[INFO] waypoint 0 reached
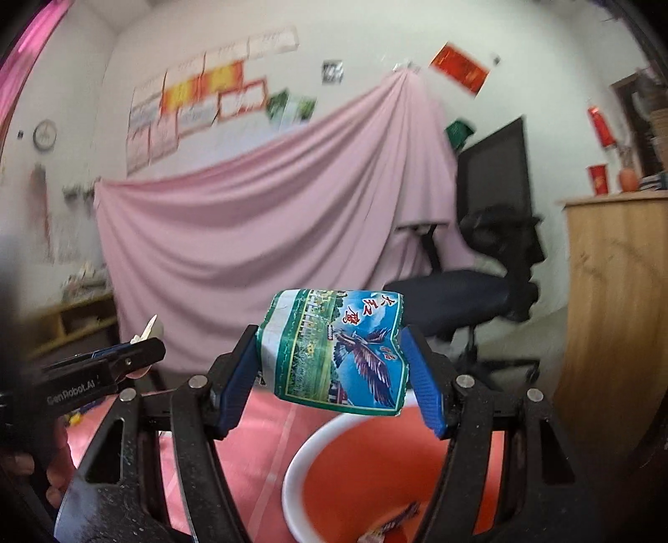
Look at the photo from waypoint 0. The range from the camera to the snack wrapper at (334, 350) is 10.3 centimeters.
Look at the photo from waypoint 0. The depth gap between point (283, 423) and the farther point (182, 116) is 74.8 centimeters.
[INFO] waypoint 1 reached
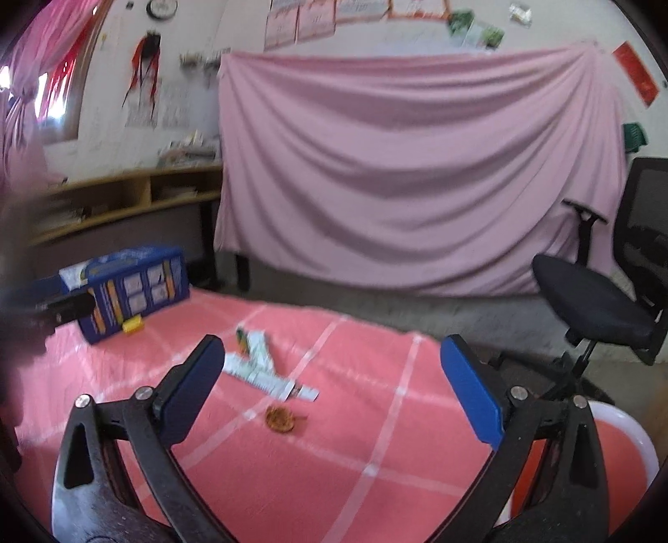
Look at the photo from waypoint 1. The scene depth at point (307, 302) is 129.4 centimeters.
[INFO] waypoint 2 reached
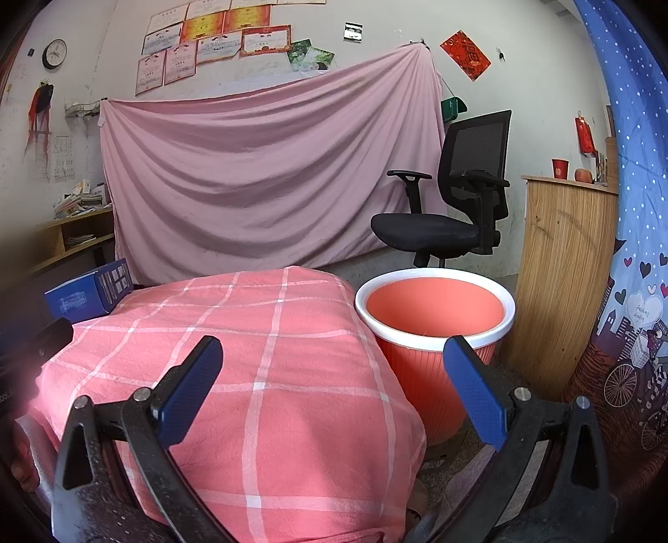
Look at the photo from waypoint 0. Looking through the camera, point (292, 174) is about 103.8 centimeters away.
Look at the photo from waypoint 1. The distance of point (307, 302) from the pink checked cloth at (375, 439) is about 114.4 centimeters.
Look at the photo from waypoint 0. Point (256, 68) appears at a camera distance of 102.9 centimeters.
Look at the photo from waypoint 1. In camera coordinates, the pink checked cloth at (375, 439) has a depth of 16.1 centimeters.
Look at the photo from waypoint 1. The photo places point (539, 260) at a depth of 59.5 centimeters.
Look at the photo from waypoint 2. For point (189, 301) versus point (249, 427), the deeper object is point (189, 301).
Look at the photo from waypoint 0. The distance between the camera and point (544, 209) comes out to 109.1 centimeters.
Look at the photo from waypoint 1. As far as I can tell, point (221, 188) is 106.0 centimeters from the camera.
